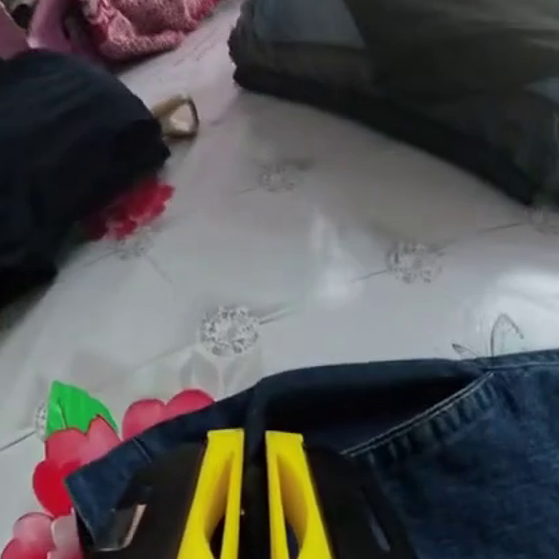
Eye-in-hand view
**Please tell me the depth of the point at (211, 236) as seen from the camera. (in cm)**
23.7 centimetres

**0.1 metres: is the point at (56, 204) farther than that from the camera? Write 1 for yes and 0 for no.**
1

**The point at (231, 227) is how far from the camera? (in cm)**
23.9 centimetres

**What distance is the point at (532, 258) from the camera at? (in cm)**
20.6 centimetres

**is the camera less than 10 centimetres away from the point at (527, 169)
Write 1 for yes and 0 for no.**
0

